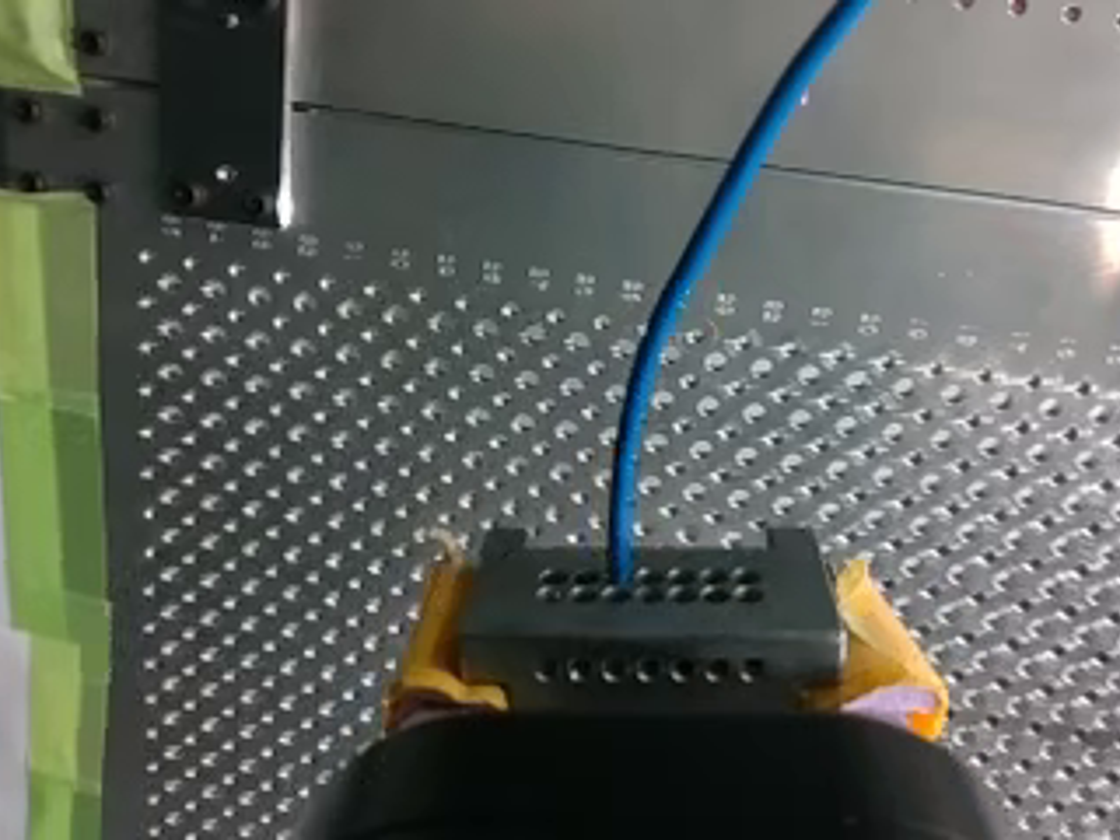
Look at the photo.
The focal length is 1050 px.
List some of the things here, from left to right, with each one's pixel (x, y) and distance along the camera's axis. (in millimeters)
black metal bracket: [99, 145], 443 mm
black metal bracket: [222, 64], 425 mm

